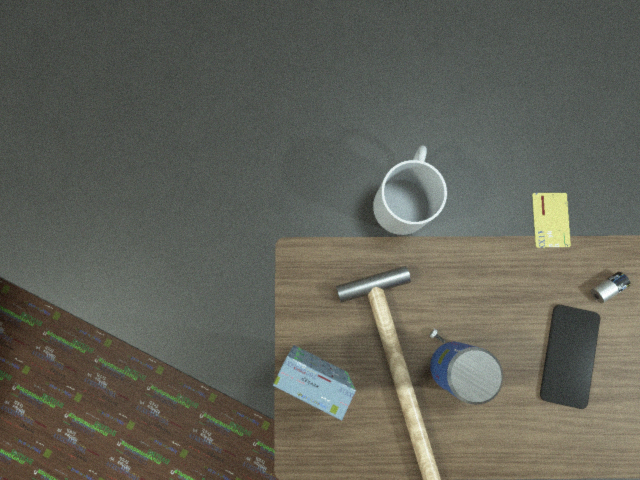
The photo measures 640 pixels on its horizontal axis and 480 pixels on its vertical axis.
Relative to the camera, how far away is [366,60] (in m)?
0.85

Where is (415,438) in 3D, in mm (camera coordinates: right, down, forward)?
(138, 287, 750)

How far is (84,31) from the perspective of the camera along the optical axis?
0.85m

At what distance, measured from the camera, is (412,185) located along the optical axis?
2.680 feet

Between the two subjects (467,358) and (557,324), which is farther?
(557,324)

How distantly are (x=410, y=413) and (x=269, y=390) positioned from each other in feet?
0.69

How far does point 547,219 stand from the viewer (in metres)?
0.81

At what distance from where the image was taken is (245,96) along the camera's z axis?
0.84 metres

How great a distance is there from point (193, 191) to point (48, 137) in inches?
9.81

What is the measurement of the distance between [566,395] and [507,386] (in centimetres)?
8.6

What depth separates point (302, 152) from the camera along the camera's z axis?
0.83m

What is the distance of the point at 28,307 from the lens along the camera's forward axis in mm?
1518

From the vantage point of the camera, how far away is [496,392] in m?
0.67

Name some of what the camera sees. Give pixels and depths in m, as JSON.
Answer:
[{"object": "mug", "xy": [410, 195], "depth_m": 0.815}, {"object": "phone", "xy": [570, 356], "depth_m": 0.781}]

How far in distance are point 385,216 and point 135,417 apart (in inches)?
43.49

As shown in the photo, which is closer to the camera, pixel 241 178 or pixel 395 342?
pixel 395 342

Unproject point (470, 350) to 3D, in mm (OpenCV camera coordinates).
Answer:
(197, 145, 681)

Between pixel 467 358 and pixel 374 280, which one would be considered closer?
pixel 467 358
